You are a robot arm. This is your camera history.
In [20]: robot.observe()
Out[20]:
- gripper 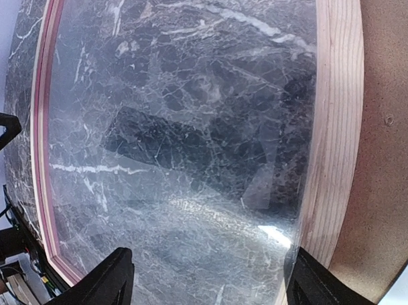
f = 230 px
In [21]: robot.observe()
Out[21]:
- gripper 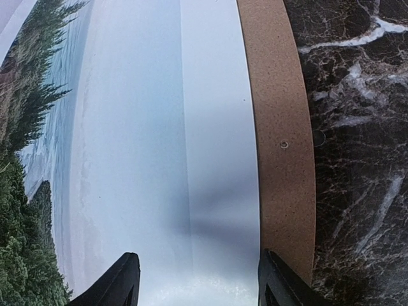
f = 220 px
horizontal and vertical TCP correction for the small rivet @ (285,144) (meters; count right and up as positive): (0.040, 0.049)
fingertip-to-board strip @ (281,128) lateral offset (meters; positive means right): 0.039
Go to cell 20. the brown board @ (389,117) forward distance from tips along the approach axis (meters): 0.017
